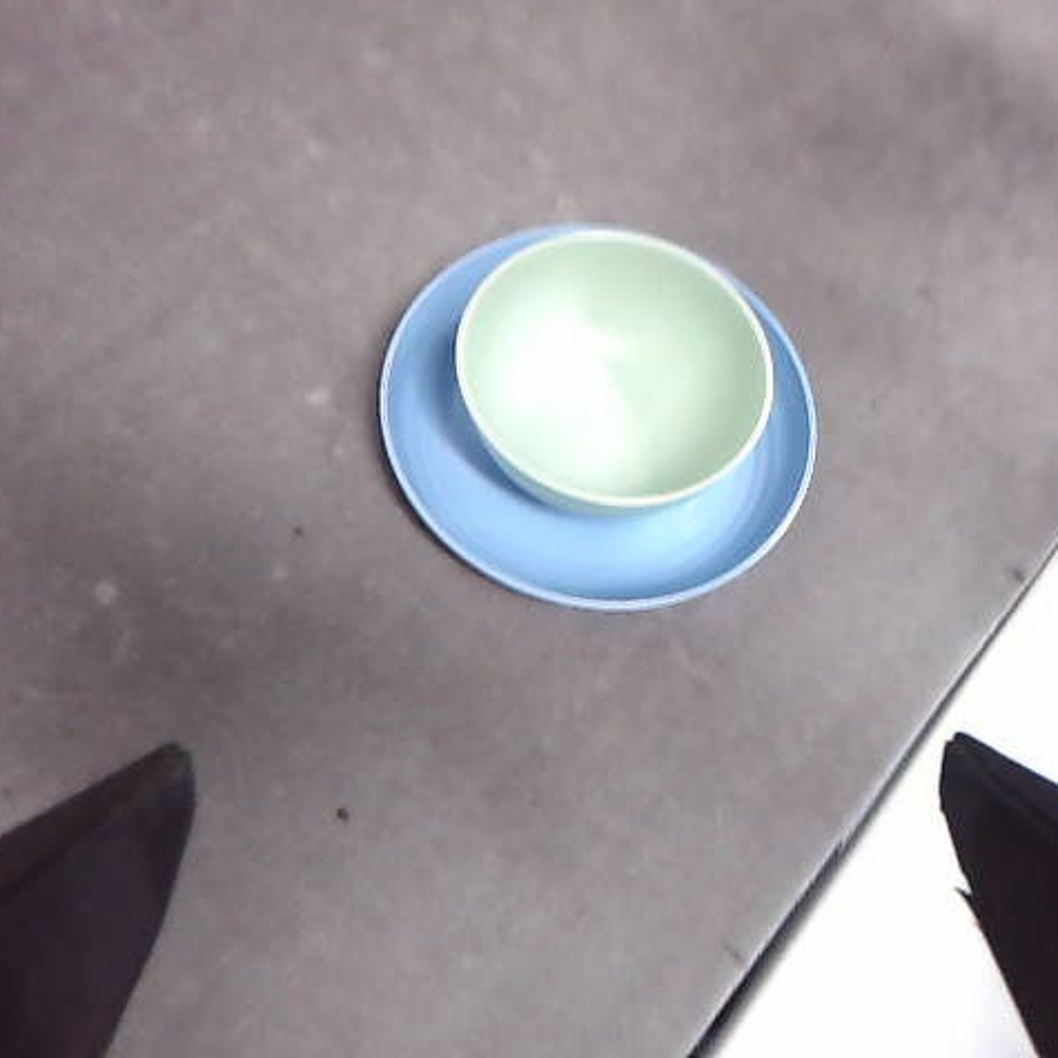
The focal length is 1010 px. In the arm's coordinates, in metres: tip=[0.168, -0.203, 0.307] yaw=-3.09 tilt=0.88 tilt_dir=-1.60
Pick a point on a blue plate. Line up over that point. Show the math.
Blue plate: at (655, 557)
Where the gripper would land: (509, 995)
Gap right in the picture ~ 0.061 m
Gap up in the picture ~ 0.177 m
Picture right, in the arm's axes = (cos(yaw), sin(yaw)) = (cos(-3.09), sin(-3.09)) = (-0.999, -0.052)
Picture up, in the arm's axes = (-sin(yaw), cos(yaw)) = (0.052, -0.999)
Move = gap right * picture right + gap up * picture up = 0.061 * (-0.999, -0.052) + 0.177 * (0.052, -0.999) = (-0.052, -0.180) m
Goal = tip + move = (0.168, -0.203) + (-0.052, -0.180) = (0.116, -0.383) m
Length of the move = sqrt((-0.052)**2 + (-0.180)**2) = 0.187 m
Lined up to begin with (within 0.02 m)? 0.187 >= 0.02, so no
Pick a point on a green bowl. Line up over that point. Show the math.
Green bowl: at (611, 355)
Where the gripper would land: (509, 995)
Gap right in the picture ~ 0.043 m
Gap up in the picture ~ 0.282 m
Picture right, in the arm's axes = (cos(yaw), sin(yaw)) = (cos(-3.09), sin(-3.09)) = (-0.999, -0.052)
Picture up, in the arm's axes = (-sin(yaw), cos(yaw)) = (0.052, -0.999)
Move = gap right * picture right + gap up * picture up = 0.043 * (-0.999, -0.052) + 0.282 * (0.052, -0.999) = (-0.028, -0.284) m
Goal = tip + move = (0.168, -0.203) + (-0.028, -0.284) = (0.140, -0.487) m
Length of the move = sqrt((-0.028)**2 + (-0.284)**2) = 0.285 m
Lined up to begin with (within 0.02 m)? 0.285 >= 0.02, so no
